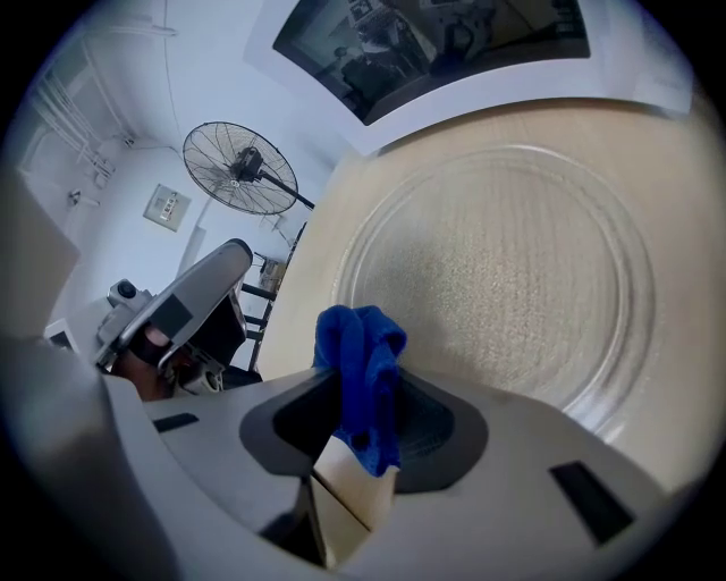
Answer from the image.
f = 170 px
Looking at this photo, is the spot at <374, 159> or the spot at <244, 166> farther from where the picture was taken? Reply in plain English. The spot at <244, 166> is further away.
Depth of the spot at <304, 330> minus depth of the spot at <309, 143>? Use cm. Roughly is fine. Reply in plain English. Looks like -86 cm.
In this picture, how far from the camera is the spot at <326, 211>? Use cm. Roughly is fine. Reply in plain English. About 31 cm from the camera.
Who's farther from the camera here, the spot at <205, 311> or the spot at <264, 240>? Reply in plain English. Probably the spot at <264, 240>.
